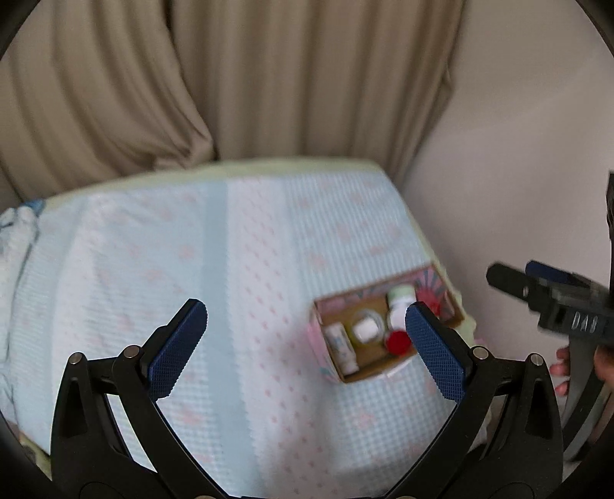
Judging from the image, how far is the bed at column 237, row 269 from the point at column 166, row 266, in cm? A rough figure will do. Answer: 19 centimetres
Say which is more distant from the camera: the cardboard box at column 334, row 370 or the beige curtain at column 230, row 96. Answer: the beige curtain
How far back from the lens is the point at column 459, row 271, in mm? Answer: 718 millimetres
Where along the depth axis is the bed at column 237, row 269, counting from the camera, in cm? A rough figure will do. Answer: 56 centimetres
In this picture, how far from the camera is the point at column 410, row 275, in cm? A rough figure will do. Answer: 52 centimetres
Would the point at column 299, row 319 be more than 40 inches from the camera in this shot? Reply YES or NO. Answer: NO
